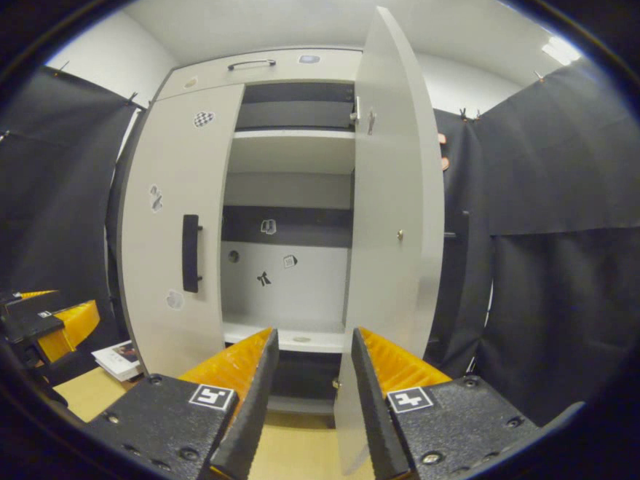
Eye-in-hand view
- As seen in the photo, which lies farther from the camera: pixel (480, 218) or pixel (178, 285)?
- I'd go with pixel (480, 218).
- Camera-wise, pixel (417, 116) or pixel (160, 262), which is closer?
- Pixel (417, 116).
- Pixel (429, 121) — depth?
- 11.3 centimetres or so.
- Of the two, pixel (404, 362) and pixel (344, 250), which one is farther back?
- Pixel (344, 250) is the farther one.
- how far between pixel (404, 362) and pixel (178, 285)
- Best guess: 42.0 centimetres.
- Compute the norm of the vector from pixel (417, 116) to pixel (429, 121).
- Straight line: 0.8 centimetres.
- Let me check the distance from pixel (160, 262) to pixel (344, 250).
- Looks like 44.1 centimetres.
